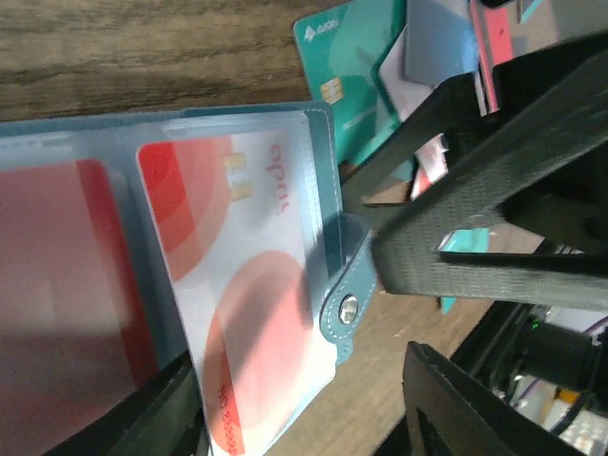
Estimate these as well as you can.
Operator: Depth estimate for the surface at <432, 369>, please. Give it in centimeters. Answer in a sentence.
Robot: The surface at <432, 369> sits 7.6 cm from the camera.
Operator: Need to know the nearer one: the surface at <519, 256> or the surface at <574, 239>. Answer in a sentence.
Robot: The surface at <519, 256> and the surface at <574, 239> differ in depth, and the closer of them is the surface at <519, 256>.
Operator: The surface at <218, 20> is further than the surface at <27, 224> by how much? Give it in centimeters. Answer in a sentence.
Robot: Compared with the surface at <27, 224>, the surface at <218, 20> is farther from the lens by 4.2 cm.
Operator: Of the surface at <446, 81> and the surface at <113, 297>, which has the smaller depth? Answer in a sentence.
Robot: Of the surface at <113, 297> and the surface at <446, 81>, the one nearer the lens is the surface at <113, 297>.
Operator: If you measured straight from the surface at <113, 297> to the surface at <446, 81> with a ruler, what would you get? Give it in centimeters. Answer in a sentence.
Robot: Between the surface at <113, 297> and the surface at <446, 81>, the distance is 14.1 cm.
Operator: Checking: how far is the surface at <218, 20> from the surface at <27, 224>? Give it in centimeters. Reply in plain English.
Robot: Straight-line distance, the surface at <218, 20> to the surface at <27, 224>: 7.6 cm.
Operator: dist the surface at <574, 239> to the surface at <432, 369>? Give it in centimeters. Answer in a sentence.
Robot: Taking depth into account, the surface at <574, 239> and the surface at <432, 369> are 8.7 cm apart.
